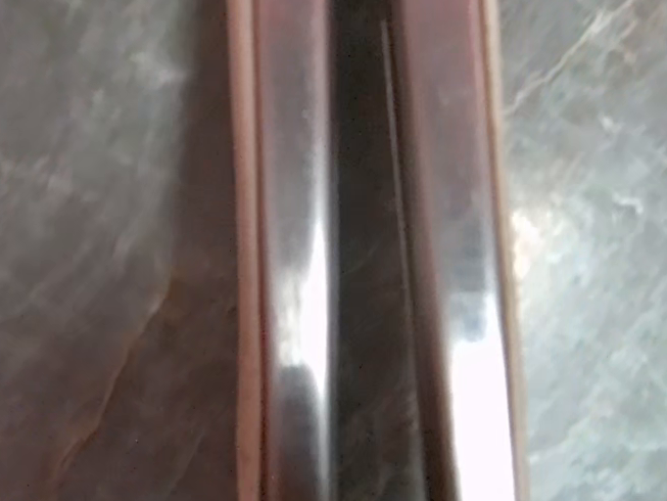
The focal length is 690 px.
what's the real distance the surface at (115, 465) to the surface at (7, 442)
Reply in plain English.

Just about 1.4 cm.

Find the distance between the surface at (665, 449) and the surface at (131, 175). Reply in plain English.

I'd say 8.8 cm.

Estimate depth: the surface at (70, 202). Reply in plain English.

It's roughly 8.5 cm from the lens.

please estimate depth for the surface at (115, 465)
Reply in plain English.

That's 9.4 cm.

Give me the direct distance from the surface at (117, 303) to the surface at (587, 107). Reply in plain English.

They're about 6.7 cm apart.

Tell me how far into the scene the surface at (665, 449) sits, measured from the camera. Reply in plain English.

Roughly 11.0 cm from the viewpoint.

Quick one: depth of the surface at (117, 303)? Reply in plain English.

It's about 8.9 cm away.

